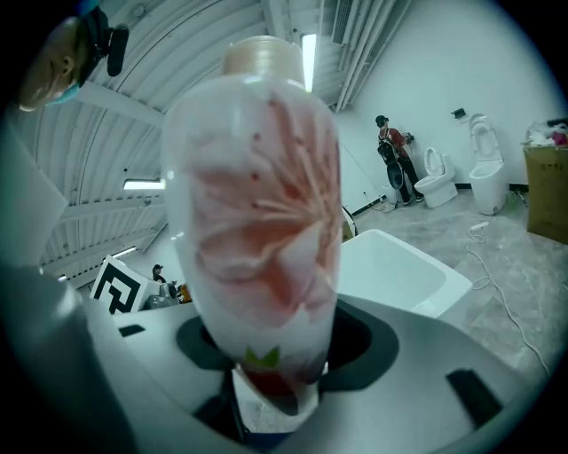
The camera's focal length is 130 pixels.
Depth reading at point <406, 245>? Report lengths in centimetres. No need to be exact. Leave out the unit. 53
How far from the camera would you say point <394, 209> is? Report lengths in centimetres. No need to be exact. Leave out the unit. 219
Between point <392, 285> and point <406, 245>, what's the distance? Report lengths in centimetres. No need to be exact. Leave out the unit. 30
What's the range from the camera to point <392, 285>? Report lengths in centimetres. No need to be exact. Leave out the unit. 65
